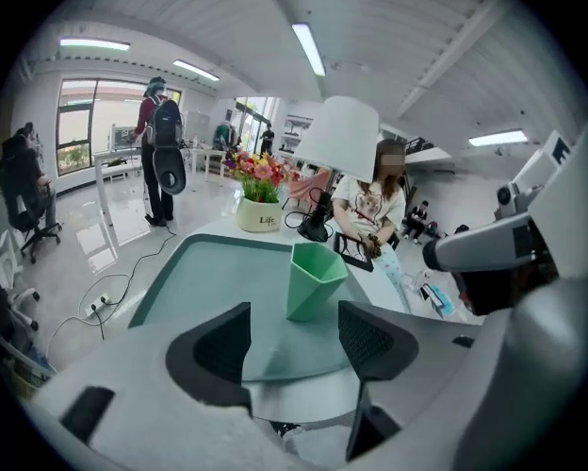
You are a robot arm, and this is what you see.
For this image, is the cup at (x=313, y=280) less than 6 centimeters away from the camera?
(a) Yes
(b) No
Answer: b
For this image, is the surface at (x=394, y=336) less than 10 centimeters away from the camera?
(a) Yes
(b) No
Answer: a
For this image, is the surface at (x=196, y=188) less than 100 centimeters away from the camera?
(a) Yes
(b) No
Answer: b
